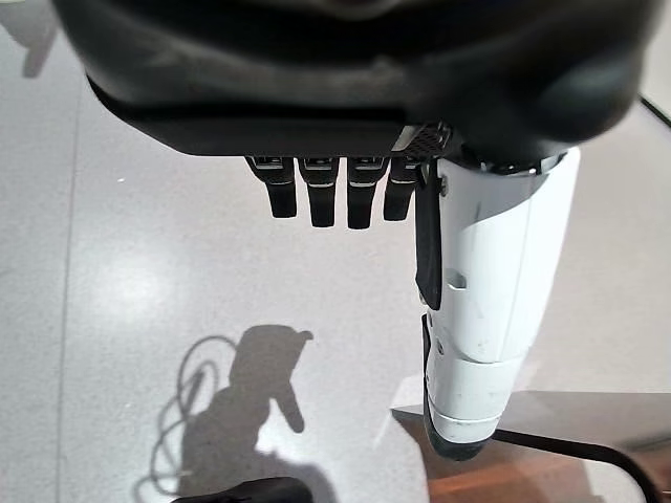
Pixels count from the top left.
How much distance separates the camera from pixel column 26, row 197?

596 millimeters

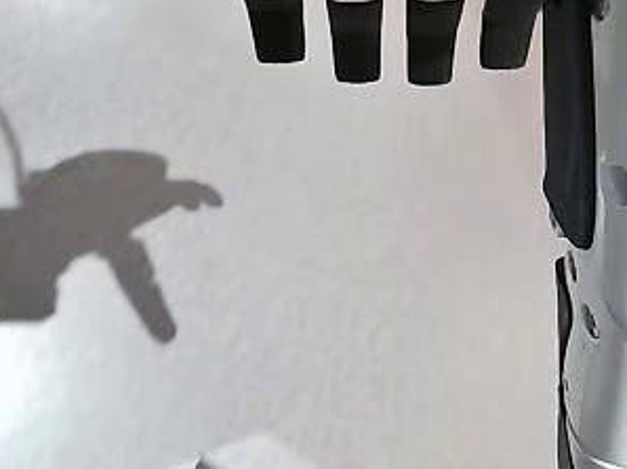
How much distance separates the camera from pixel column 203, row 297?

648 millimeters

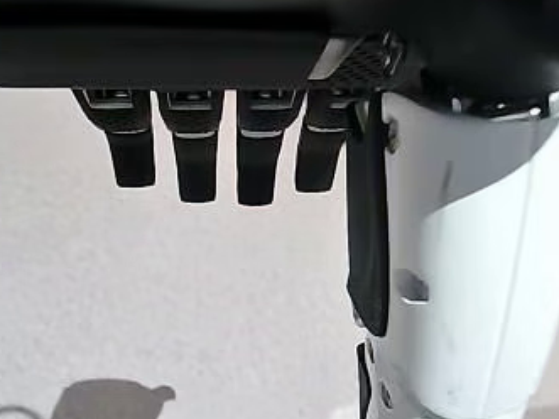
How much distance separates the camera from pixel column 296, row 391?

612 millimeters

